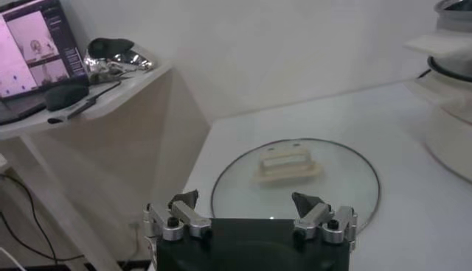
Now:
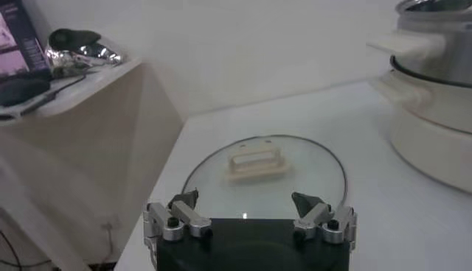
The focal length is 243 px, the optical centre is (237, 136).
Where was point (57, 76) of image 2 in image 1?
[94, 82]
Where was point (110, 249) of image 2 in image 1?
[137, 247]
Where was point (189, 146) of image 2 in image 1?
[217, 149]
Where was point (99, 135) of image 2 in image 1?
[130, 138]
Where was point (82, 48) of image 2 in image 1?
[116, 56]
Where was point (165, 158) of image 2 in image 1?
[191, 160]
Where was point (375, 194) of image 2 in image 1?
[412, 200]
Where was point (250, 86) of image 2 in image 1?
[276, 89]
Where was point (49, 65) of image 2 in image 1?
[86, 72]
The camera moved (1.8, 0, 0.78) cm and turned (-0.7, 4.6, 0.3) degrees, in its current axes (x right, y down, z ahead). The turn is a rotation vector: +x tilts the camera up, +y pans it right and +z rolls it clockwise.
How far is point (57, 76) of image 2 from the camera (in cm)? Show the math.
Match in image 1: (94, 82)
Lens distortion: small
Corrected for the turn = (94, 82) rotated by (0.7, -4.6, -0.3) degrees = (66, 77)
Shift in x = 66 − 57 = 9 px, too small to triangulate
Depth by eye ≈ 62.2 cm
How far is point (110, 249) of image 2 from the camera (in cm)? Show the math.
Match in image 1: (137, 247)
Lens distortion: small
Corrected for the turn = (137, 247) rotated by (0.7, -4.6, -0.3) degrees = (115, 248)
Shift in x = 115 − 110 = 5 px, too small to triangulate
Depth by eye ≈ 114.4 cm
